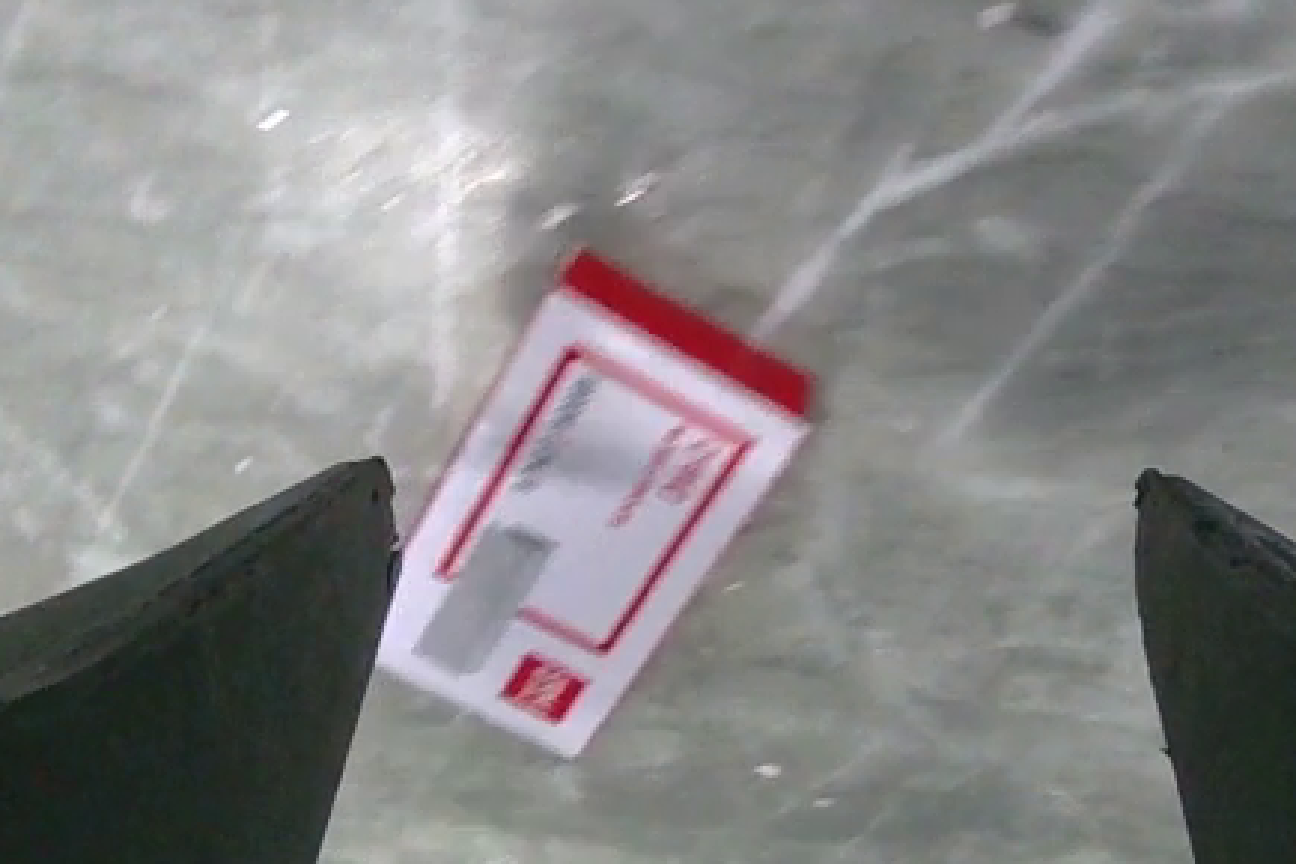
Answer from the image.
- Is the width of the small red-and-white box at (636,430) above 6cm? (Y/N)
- N.
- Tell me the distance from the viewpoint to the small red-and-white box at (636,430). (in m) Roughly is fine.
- Roughly 0.17m.
